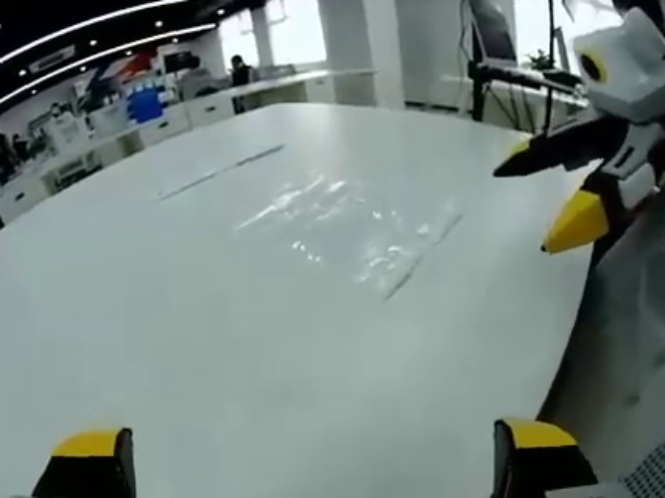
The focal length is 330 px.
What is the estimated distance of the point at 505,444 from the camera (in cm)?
7.9

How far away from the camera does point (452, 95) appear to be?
13.249 feet

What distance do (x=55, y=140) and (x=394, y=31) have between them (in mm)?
4098

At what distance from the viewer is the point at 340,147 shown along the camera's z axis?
2.035 ft

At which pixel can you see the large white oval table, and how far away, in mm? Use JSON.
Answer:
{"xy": [161, 354], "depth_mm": 226}

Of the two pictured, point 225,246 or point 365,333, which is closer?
point 365,333

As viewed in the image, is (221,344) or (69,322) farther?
(69,322)

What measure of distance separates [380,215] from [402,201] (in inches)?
1.75

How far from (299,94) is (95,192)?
2988 millimetres

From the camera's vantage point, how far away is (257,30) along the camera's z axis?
204.71 inches

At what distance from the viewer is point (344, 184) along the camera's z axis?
460mm

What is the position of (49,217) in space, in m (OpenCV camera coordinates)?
(-0.714, -0.103, 0.608)

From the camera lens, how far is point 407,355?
20.9 cm

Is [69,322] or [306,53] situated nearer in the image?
[69,322]

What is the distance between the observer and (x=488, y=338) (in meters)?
0.212

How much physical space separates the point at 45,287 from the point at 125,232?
0.151 meters

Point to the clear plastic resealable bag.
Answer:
(349, 227)

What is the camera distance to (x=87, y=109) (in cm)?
390.8

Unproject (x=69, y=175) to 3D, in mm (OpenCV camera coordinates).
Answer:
(-3191, -1008, 3041)
